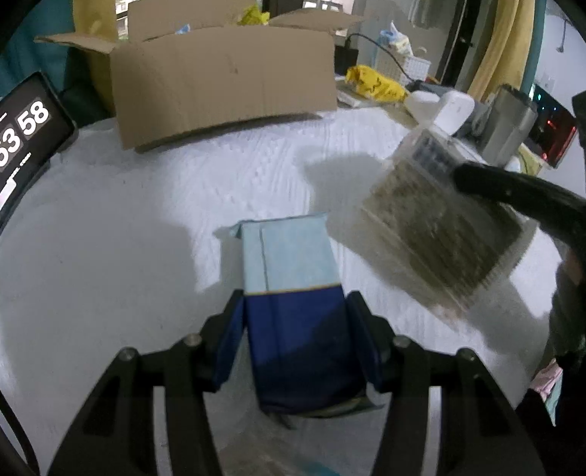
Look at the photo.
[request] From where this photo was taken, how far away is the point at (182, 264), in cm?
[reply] I'd estimate 15.1 cm.
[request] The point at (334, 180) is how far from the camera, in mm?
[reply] Approximately 221 mm.
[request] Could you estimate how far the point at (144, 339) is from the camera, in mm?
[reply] About 115 mm.
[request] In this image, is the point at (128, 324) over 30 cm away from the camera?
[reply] nope
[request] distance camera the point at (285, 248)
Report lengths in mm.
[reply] Its depth is about 132 mm.
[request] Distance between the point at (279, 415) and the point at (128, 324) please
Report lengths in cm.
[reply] That's roughly 11.0 cm.
